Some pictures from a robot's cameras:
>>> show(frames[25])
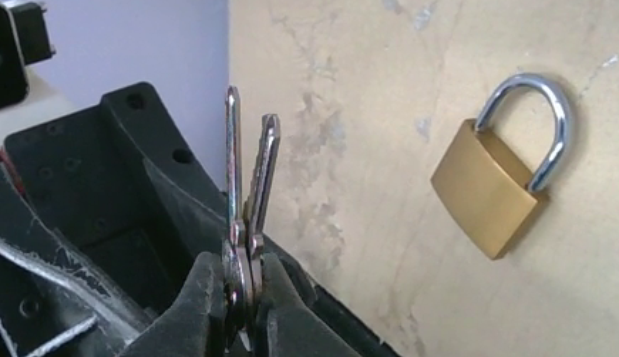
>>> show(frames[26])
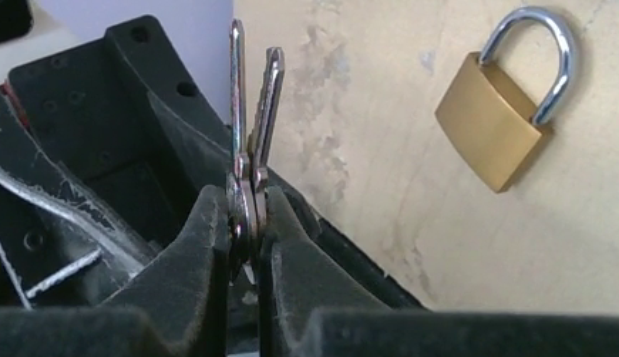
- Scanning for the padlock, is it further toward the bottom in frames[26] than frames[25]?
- no
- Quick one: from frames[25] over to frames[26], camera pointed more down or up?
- down
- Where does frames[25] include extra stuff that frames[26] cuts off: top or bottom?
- top
